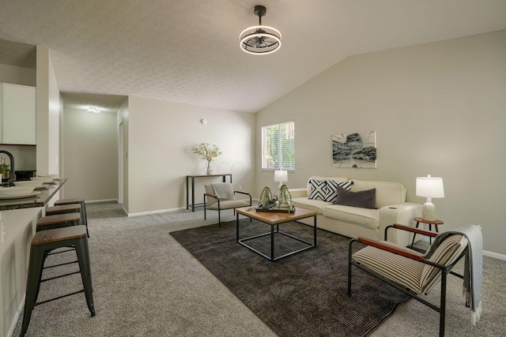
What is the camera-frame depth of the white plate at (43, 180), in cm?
243.2
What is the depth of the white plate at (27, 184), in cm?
198.7
